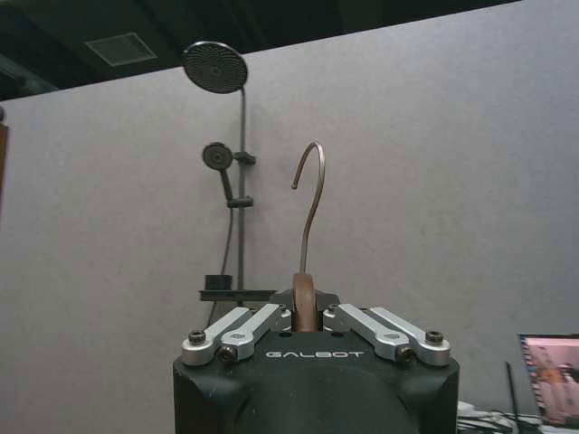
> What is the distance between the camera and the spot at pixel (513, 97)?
About 4.1ft
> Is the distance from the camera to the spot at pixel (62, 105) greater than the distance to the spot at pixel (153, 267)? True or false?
True
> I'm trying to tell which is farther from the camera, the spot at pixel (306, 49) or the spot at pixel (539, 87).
The spot at pixel (306, 49)
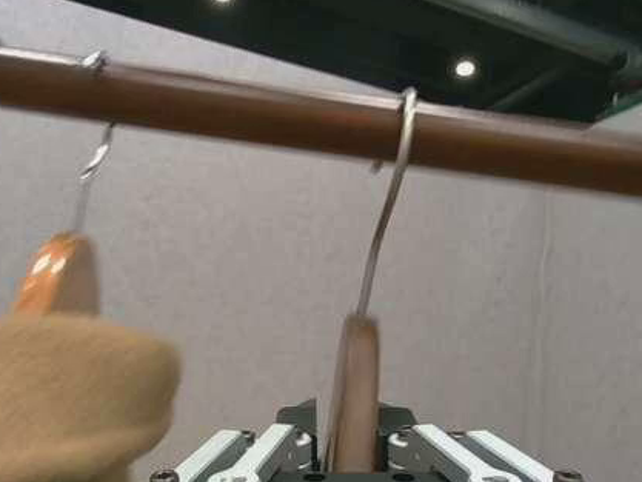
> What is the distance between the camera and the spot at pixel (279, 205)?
About 2.9ft
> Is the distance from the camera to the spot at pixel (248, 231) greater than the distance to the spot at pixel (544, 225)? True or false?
False
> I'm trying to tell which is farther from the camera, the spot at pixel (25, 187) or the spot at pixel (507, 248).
The spot at pixel (507, 248)
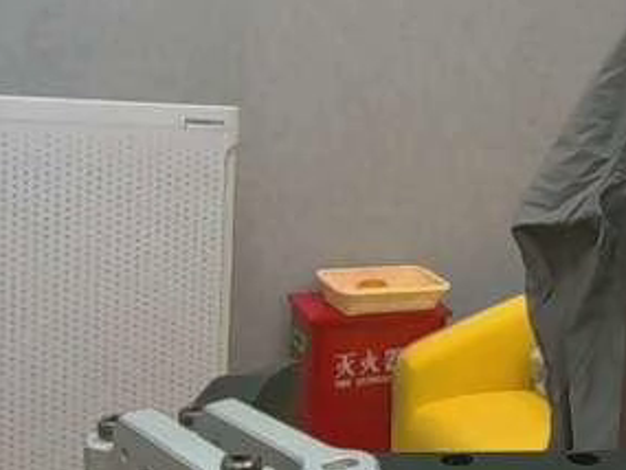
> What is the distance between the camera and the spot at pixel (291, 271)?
About 7.0ft
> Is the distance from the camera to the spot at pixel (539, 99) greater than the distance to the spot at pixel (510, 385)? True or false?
True
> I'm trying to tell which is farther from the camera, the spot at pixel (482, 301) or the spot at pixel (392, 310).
The spot at pixel (482, 301)
